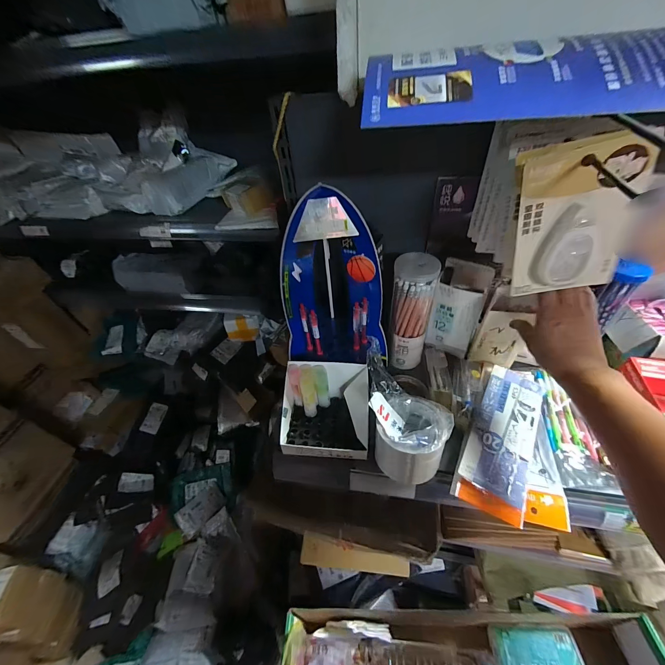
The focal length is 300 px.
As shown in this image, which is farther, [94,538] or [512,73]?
[94,538]

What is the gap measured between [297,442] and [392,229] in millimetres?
369

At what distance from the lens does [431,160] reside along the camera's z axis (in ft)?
1.410

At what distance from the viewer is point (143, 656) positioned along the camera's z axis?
3.416 ft

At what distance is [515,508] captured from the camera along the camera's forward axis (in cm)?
38.0

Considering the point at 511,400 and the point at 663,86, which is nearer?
the point at 663,86

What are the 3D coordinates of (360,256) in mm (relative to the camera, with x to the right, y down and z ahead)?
(39, -106, 422)

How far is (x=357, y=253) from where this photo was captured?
1.377 ft

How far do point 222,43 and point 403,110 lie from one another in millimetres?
499

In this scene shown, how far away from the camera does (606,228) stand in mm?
310

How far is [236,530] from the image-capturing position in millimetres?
1214

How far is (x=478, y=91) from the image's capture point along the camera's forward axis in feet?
0.863

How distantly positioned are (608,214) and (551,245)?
5.0cm

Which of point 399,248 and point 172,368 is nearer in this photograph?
point 399,248

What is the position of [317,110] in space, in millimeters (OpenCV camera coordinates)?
(-20, -298, 406)

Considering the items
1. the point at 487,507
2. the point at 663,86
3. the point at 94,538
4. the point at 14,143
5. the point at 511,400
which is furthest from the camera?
the point at 94,538

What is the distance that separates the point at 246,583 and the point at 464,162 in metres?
1.470

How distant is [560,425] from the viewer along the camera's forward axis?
1.510ft

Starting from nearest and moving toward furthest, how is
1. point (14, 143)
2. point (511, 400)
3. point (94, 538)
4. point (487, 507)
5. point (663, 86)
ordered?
point (663, 86)
point (487, 507)
point (511, 400)
point (14, 143)
point (94, 538)

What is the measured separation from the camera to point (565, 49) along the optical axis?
269 mm

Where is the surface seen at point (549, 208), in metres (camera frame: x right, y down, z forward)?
(0.220, -0.126, 0.308)

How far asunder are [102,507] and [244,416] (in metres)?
0.631

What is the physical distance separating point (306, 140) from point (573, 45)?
30.2cm
